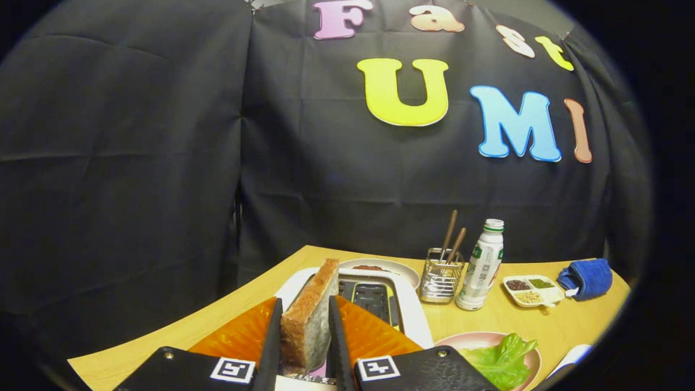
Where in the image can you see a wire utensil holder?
[441,277]

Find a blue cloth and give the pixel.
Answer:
(589,278)

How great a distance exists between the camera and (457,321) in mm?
361

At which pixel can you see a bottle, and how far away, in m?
(480, 265), 0.378 m

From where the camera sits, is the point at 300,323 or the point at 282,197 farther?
the point at 282,197

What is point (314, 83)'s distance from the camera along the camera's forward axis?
0.762m

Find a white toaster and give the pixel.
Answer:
(410, 311)

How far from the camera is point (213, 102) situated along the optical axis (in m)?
0.656

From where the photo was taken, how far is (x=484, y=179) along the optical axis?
2.290ft

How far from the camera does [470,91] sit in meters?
0.689

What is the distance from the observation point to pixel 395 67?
72.2 centimetres

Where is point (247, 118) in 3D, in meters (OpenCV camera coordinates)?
(-0.365, -0.342, 0.798)

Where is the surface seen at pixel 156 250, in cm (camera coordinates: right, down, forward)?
(-51.8, 17.2, 48.3)

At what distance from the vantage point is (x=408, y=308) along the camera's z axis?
0.564 ft

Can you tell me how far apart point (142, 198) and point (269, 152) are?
46.4cm

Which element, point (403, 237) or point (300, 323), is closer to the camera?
point (300, 323)

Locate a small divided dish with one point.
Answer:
[533, 290]

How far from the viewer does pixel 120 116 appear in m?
0.351

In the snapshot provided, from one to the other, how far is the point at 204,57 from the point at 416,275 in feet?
3.295

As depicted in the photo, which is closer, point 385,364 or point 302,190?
point 385,364

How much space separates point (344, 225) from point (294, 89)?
1.897 ft

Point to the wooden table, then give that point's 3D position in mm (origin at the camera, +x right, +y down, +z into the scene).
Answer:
(186, 329), at (-248, 249, 256)

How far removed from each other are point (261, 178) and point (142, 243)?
48.2cm
